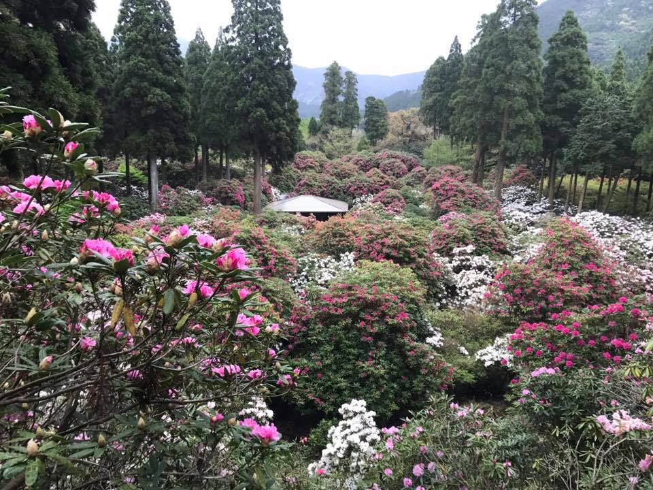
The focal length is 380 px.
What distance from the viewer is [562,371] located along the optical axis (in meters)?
3.99

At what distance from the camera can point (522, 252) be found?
31.3 feet

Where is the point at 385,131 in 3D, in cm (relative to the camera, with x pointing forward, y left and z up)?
(3250, -498, 958)

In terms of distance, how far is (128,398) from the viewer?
159cm

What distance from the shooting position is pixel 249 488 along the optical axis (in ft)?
4.92

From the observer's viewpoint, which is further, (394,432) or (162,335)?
(394,432)

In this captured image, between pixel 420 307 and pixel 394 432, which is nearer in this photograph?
pixel 394 432

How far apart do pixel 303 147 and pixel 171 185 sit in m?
12.4

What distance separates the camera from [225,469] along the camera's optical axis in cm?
189

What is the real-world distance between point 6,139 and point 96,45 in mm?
13667

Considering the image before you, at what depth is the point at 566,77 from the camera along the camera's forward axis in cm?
1545

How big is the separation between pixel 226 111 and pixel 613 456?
49.2 ft

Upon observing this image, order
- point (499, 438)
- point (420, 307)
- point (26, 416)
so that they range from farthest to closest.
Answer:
1. point (420, 307)
2. point (499, 438)
3. point (26, 416)

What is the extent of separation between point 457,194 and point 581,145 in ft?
16.6

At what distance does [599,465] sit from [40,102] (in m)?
9.57

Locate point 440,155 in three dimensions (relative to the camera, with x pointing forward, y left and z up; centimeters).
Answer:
(2377, -705, 553)

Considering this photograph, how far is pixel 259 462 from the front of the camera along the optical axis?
1.46 m

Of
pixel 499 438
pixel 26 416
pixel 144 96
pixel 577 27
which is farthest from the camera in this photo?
pixel 577 27

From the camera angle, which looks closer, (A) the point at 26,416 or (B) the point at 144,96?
(A) the point at 26,416

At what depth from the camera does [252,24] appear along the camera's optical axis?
13945 mm

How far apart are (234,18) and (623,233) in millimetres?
14766

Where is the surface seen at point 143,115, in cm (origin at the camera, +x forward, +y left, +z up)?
(1267, 604, 427)

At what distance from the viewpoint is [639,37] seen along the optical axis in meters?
78.0
